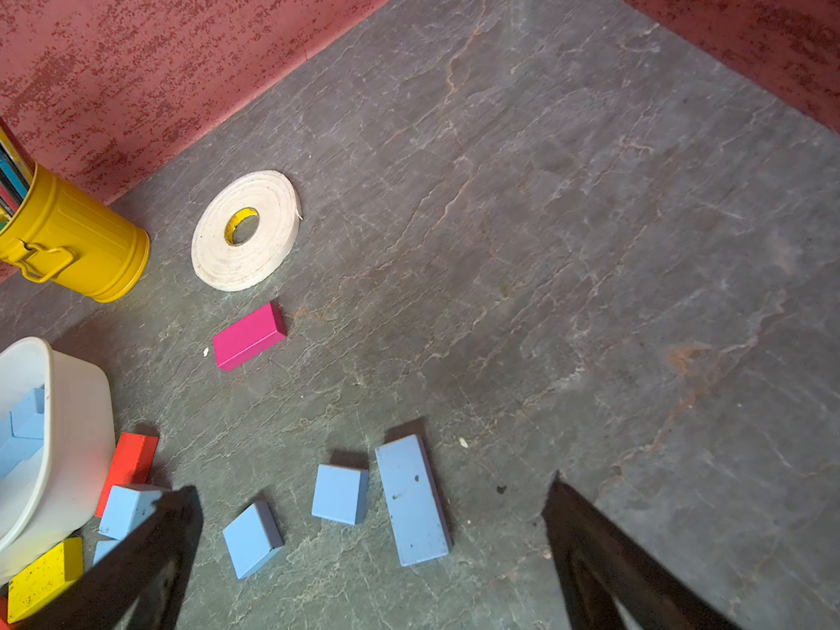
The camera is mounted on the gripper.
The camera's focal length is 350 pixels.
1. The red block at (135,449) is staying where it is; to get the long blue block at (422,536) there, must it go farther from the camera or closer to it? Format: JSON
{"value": "farther"}
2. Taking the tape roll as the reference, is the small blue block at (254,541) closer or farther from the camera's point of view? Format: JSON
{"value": "closer"}
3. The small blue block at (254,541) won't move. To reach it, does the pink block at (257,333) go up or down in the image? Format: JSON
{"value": "down"}
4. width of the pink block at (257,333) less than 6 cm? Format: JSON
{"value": true}
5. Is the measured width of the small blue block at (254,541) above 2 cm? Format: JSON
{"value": true}
